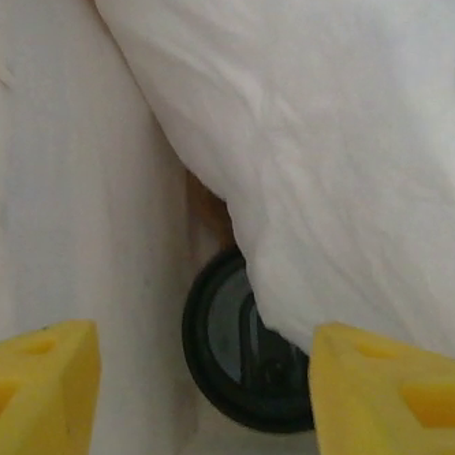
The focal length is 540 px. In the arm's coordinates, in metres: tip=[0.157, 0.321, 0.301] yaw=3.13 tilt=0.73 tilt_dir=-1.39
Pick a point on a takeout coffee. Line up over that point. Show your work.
Takeout coffee: at (242, 366)
Where the gripper would land: (262, 312)
Offset right in the picture ≈ -0.009 m
Offset up in the picture ≈ -0.024 m
Picture right, in the arm's axes = (cos(yaw), sin(yaw)) = (cos(3.13), sin(3.13)) = (-1.000, 0.012)
Picture up, in the arm's axes = (-sin(yaw), cos(yaw)) = (-0.012, -1.000)
Move = offset right × picture right + offset up × picture up = -0.009 × (-1.000, 0.012) + (-0.024) × (-0.012, -1.000) = (0.009, 0.024) m
New position = tip + move = (0.157, 0.321) + (0.009, 0.024) = (0.166, 0.345) m
Distance to move = √(0.009² + 0.024²) = 0.026 m
Lined up already (within 0.02 m)? 0.026 ≥ 0.02, so no
